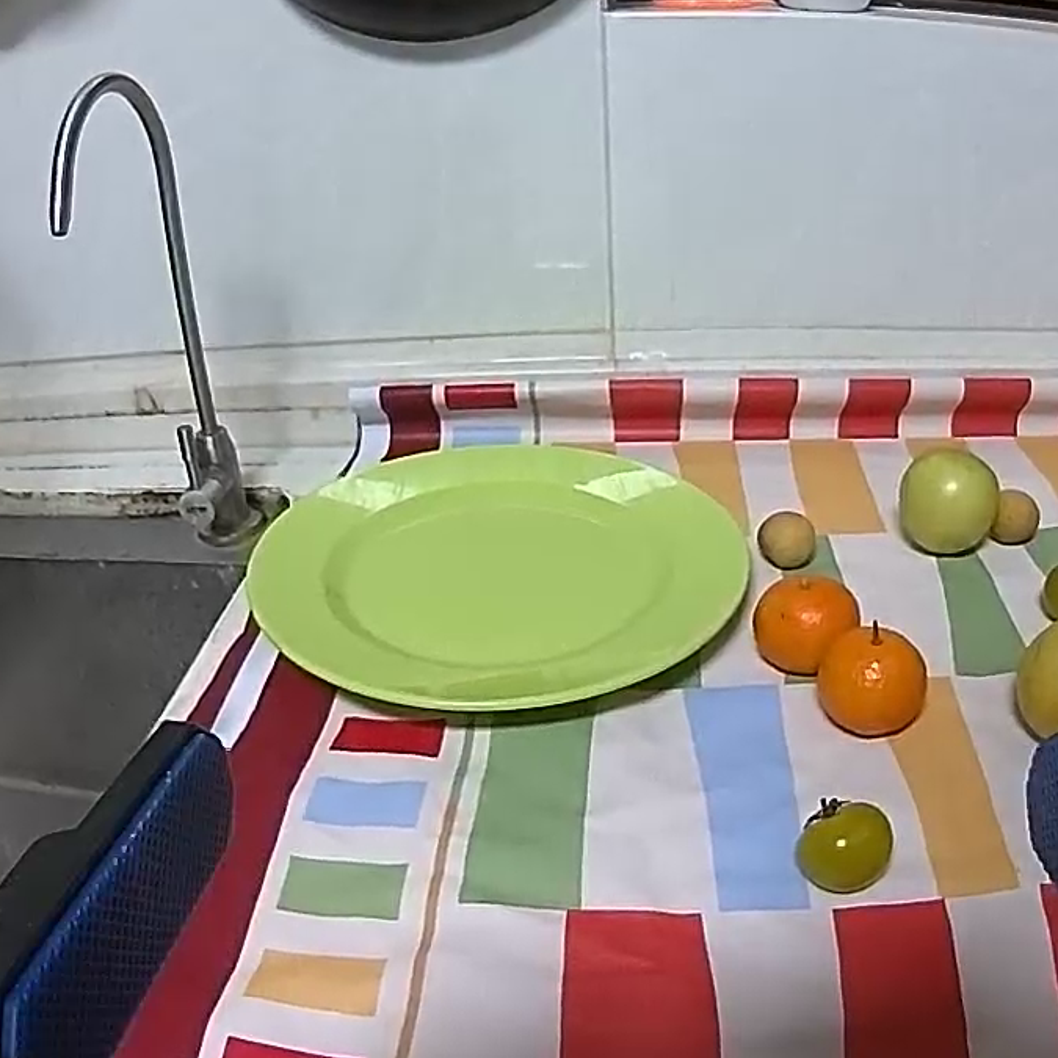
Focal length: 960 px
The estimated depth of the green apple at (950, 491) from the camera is 17 inches.
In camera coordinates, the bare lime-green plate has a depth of 17 inches.
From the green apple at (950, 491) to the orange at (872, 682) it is 5 inches.
